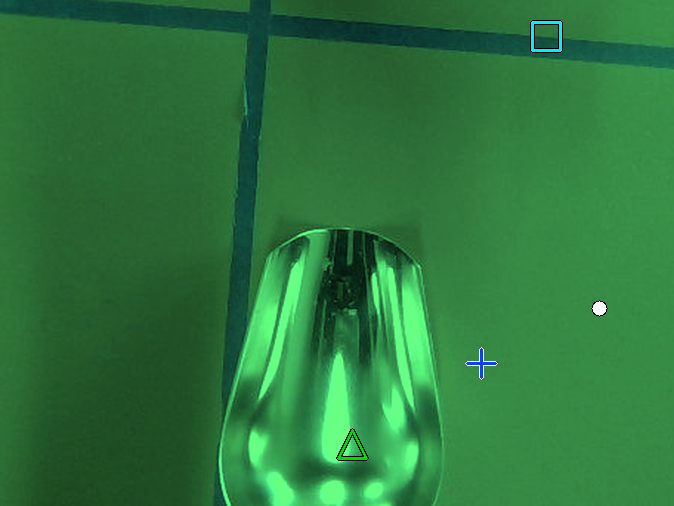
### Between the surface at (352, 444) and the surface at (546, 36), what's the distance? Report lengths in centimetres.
21.2 centimeters

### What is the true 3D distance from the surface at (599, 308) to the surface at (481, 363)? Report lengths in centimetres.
6.4 centimeters

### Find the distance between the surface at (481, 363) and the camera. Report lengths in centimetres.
33.7 centimeters

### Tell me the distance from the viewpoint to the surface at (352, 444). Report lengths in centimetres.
31.4 centimeters

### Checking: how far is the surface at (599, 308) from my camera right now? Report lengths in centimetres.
33.3 centimeters

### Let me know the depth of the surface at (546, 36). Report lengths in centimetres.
32.0 centimeters

